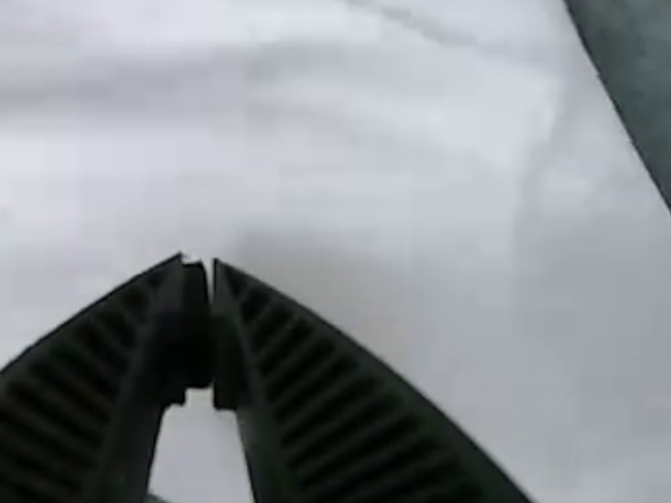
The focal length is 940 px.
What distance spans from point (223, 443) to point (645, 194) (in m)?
0.091

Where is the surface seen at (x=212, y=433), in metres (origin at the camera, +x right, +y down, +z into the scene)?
(-0.024, 0.035, 0.186)

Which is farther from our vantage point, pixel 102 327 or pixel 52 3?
pixel 52 3

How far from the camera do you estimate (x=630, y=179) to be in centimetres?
16.0

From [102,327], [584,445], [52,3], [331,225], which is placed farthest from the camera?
[584,445]

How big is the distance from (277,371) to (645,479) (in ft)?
0.374

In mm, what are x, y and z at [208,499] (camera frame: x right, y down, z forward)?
(-26, 50, 196)

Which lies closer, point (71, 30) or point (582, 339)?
point (71, 30)

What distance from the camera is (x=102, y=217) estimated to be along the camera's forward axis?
0.524ft

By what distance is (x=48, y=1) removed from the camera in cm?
13.7

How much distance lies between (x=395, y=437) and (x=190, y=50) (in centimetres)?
7.2

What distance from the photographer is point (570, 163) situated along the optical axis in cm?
15.8

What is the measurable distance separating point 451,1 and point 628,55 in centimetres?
2.9

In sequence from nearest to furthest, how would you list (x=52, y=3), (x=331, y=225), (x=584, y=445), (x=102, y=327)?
(x=102, y=327) → (x=52, y=3) → (x=331, y=225) → (x=584, y=445)

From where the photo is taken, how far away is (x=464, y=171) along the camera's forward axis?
0.158 m

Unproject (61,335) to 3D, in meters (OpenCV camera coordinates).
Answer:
(-0.032, 0.010, 0.110)

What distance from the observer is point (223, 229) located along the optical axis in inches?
6.38

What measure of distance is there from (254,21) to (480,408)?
87mm

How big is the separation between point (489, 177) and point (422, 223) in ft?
0.045

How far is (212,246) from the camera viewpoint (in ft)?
0.537

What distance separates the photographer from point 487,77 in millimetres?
149

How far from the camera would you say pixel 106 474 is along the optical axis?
0.095 m

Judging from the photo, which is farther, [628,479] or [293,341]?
[628,479]
